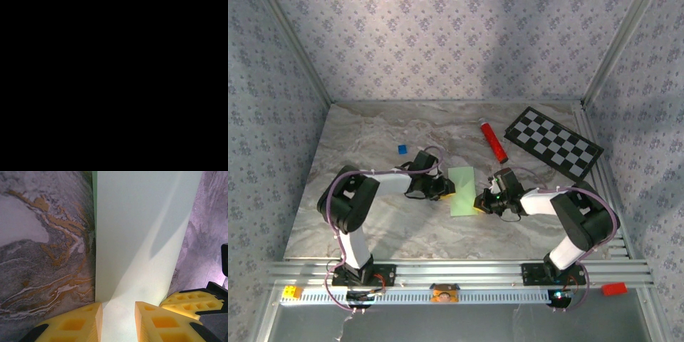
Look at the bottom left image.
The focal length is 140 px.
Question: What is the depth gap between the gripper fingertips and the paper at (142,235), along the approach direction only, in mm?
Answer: The paper at (142,235): 28mm.

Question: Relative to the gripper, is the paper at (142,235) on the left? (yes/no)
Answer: No.

